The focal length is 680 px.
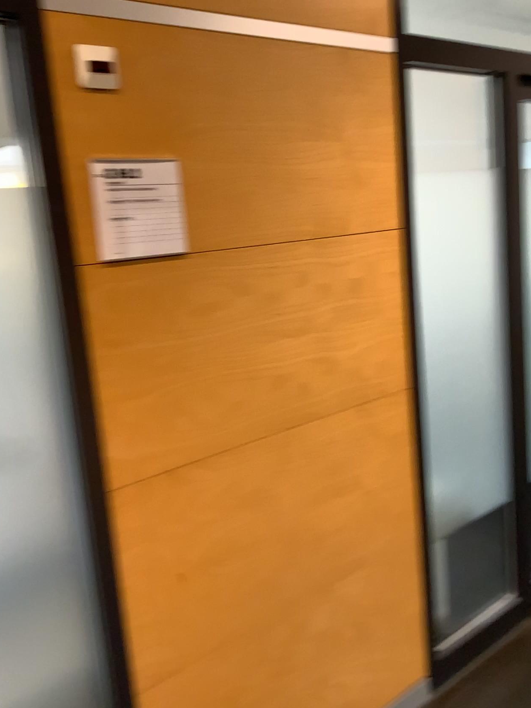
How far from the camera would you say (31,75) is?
1.32 meters

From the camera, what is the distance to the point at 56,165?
53.4 inches

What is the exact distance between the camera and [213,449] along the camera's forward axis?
171cm

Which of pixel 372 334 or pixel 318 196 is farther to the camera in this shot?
pixel 372 334

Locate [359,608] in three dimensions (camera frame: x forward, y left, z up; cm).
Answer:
(216, -30, -80)

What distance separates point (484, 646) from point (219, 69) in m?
2.21

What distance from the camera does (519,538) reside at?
273cm

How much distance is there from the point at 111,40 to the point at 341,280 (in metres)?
0.90

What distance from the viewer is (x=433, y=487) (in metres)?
2.41

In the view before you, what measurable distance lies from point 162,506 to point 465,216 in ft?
4.92

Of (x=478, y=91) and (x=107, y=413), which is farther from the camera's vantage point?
(x=478, y=91)

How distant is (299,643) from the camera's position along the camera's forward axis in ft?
6.51

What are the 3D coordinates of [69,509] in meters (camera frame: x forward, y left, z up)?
(1.47, 0.42, -0.34)

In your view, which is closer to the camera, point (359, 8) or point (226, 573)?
point (226, 573)

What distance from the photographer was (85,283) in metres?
1.43

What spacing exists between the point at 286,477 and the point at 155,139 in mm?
960

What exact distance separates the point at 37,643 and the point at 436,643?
163 cm

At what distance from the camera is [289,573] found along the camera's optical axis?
193cm

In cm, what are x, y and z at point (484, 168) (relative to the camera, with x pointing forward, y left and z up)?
(241, -78, 66)

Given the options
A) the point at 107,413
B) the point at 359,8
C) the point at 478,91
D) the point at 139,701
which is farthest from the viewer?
the point at 478,91

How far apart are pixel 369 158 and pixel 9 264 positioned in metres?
1.12

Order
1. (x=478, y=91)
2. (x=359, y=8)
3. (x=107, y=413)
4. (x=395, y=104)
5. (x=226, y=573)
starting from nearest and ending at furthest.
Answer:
(x=107, y=413)
(x=226, y=573)
(x=359, y=8)
(x=395, y=104)
(x=478, y=91)

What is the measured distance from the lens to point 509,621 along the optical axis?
8.74 ft
